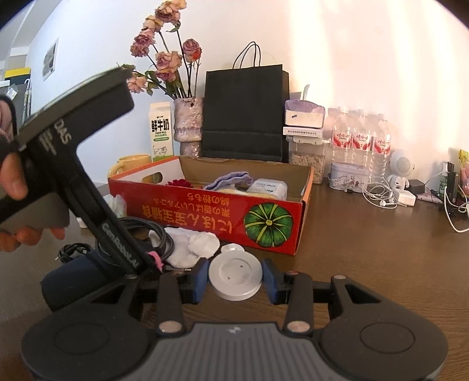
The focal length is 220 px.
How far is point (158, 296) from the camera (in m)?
0.073
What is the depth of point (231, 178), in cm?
34.1
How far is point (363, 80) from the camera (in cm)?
49.1
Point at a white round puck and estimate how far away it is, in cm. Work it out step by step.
Position in the image: (234, 277)
Opposite edges: (212, 259), (258, 290)
Size in pixels = sqrt((258 - 212)^2 + (290 - 259)^2) = 55 px
Actual size ≈ 3.8 cm
Depth = focal length * actual size / size in pixels = 220 * 3.8 / 55 = 15.2 cm
